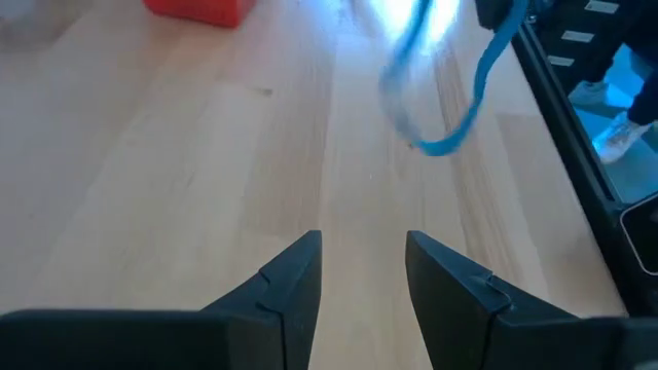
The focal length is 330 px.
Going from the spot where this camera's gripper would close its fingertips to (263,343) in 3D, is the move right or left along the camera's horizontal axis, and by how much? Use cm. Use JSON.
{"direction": "left", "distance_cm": 2.0}

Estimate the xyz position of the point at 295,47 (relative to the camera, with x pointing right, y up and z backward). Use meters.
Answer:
(-0.035, 0.133, -0.315)

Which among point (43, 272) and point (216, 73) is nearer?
point (43, 272)

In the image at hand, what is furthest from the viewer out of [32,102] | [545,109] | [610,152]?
[610,152]

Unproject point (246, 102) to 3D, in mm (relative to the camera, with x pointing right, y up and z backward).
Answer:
(-68, 69, -265)

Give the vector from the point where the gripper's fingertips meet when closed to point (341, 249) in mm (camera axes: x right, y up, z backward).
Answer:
(-4, -18, -92)

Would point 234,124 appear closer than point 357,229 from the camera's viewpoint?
No

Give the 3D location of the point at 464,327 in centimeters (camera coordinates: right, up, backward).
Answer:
(2.7, -2.9, -6.8)

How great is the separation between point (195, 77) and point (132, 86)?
0.160 ft

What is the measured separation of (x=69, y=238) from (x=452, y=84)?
315mm

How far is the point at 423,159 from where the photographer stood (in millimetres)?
250

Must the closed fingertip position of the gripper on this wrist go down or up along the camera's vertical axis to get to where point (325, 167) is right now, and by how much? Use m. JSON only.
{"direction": "up", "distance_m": 0.034}

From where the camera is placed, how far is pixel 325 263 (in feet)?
0.642

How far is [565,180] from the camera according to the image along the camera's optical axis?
0.255m

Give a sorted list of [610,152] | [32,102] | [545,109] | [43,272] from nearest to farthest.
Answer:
1. [43,272]
2. [32,102]
3. [545,109]
4. [610,152]

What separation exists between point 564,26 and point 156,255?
2.064 ft

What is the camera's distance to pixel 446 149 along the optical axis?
25.9 cm

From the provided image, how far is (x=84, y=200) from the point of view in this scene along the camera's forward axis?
0.661 feet

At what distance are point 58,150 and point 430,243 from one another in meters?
0.249

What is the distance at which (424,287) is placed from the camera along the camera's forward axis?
0.088 meters

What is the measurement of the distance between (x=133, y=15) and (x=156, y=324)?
0.377m

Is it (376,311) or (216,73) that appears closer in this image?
(376,311)

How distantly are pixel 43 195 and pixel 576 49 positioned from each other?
699 millimetres

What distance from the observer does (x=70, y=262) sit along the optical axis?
7.09 inches

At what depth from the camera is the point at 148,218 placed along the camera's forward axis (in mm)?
199

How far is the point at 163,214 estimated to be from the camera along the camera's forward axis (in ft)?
0.664

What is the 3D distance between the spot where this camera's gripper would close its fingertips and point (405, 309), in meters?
0.095
